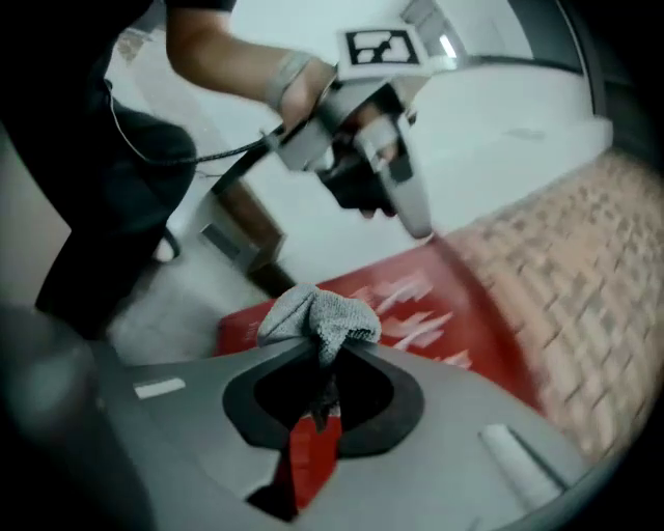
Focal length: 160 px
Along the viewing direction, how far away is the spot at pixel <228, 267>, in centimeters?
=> 49.5 centimeters from the camera.
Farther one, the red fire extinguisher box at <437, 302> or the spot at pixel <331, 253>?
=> the spot at pixel <331, 253>
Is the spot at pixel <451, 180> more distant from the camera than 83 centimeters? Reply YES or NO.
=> NO
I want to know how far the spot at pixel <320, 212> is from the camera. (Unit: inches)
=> The depth is 23.9 inches.
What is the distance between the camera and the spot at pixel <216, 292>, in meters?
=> About 0.419 meters from the camera.
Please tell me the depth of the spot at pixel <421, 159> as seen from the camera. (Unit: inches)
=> Somewhere near 16.4 inches.
